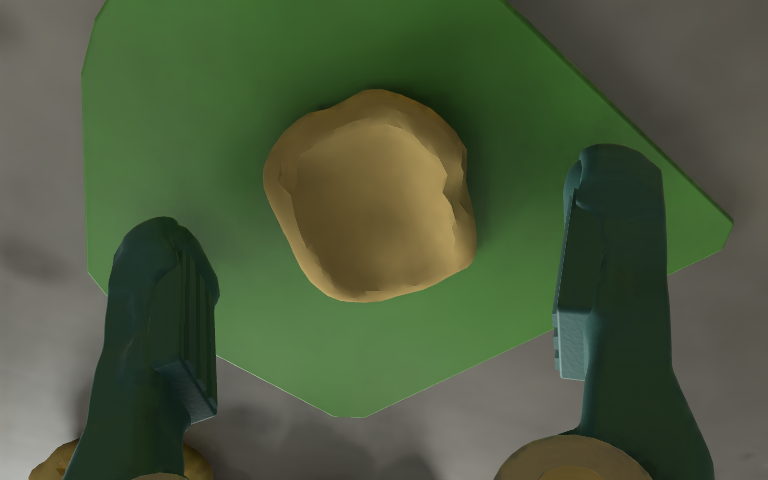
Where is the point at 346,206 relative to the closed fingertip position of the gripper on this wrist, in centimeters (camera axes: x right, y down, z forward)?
(-0.7, -0.4, 0.1)

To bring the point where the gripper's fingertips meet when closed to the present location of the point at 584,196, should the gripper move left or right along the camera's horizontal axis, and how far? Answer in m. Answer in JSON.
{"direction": "right", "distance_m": 0.035}

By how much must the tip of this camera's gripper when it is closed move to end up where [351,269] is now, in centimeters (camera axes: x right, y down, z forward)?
(-0.6, 1.0, 0.8)

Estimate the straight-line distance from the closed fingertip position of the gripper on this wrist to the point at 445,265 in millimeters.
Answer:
18

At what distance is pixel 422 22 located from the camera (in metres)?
0.104

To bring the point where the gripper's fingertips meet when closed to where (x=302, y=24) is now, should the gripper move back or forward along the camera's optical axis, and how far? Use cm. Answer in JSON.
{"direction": "back", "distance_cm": 1.8}

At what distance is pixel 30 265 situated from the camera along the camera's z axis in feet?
0.480

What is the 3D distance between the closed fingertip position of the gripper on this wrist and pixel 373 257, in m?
0.011

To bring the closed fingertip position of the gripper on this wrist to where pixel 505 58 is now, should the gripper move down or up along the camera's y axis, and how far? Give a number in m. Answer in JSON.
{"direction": "up", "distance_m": 0.029}

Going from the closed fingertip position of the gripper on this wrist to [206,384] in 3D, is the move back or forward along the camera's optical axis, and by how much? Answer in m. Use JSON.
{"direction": "back", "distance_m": 0.023}

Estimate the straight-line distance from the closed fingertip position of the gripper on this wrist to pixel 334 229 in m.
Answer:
0.010

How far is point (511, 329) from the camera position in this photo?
15.1 cm

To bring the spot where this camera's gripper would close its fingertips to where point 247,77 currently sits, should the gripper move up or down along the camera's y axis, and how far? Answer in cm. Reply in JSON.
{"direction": "up", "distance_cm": 2.7}

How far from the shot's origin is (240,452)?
19.5 centimetres

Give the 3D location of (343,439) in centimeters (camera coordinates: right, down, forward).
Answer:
(-1.3, 6.3, 18.9)

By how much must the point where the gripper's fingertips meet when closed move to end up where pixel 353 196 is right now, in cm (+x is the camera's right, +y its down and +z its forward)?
(-0.5, -0.6, 0.0)

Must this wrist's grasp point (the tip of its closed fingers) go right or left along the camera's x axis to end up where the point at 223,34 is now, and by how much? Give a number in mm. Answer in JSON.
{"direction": "left", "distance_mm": 28}

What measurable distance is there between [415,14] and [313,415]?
12.4 centimetres

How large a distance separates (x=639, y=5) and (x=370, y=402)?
0.396 ft

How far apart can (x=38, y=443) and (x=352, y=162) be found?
0.511 ft
